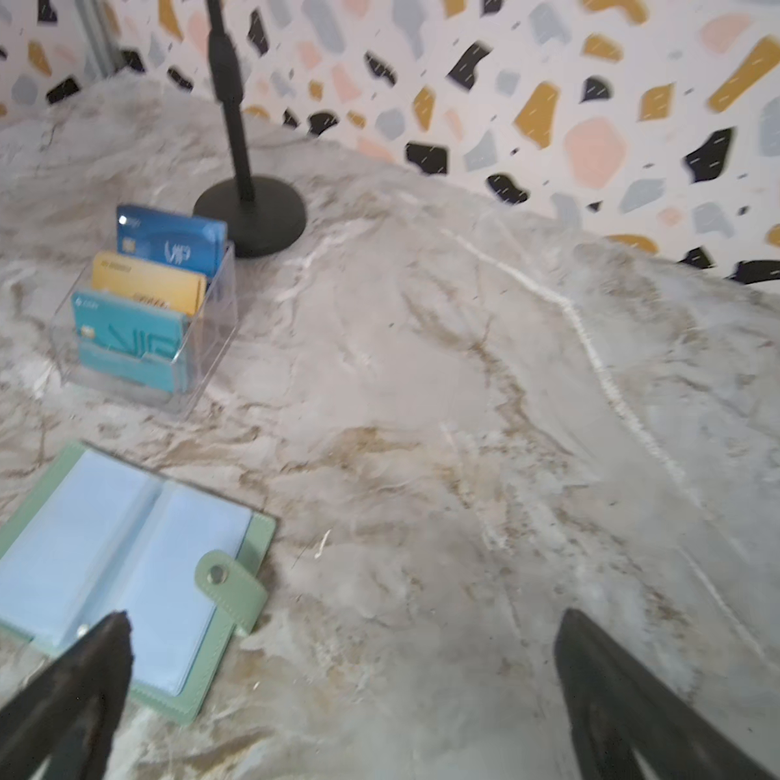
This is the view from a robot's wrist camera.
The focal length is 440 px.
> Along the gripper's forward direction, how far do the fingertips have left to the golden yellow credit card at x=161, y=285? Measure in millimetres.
254 millimetres
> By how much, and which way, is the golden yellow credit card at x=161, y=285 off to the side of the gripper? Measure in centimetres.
Left: 13.0 centimetres
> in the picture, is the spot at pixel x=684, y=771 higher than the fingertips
No
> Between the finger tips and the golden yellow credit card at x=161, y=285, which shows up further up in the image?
The golden yellow credit card at x=161, y=285
